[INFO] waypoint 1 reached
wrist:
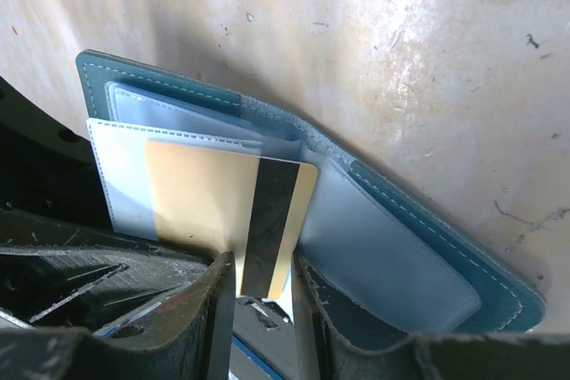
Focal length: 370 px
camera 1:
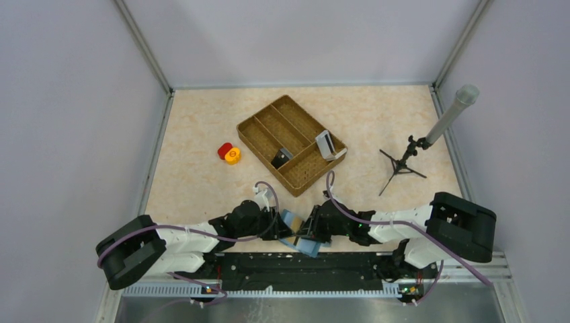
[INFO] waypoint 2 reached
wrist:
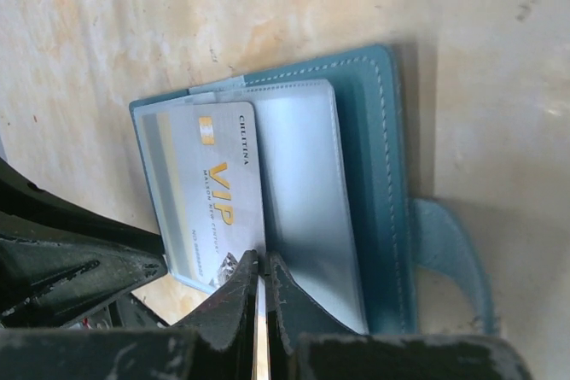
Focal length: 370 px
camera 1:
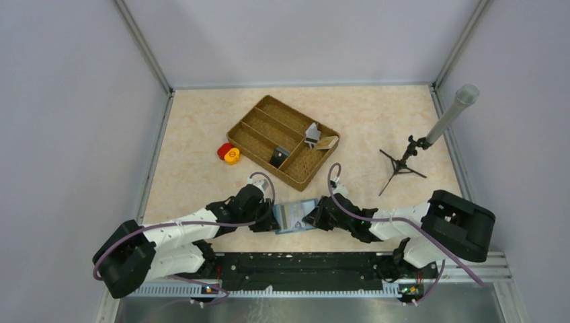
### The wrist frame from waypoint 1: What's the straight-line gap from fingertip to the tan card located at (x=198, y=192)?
3.9 cm

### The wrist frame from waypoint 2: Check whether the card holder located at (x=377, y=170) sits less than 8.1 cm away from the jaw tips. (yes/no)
yes

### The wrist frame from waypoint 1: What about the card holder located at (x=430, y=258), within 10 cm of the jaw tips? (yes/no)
yes

